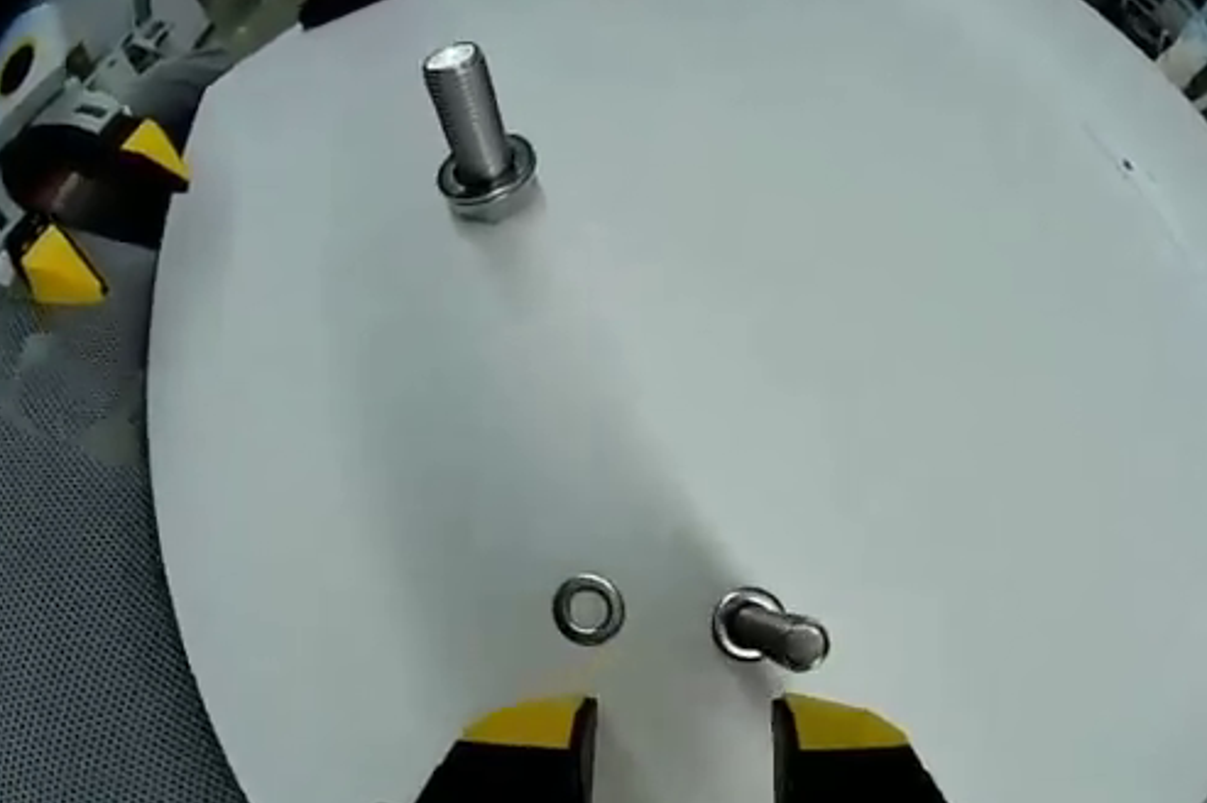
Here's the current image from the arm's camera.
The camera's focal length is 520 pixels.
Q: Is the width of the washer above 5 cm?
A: no
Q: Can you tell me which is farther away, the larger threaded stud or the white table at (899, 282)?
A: the white table
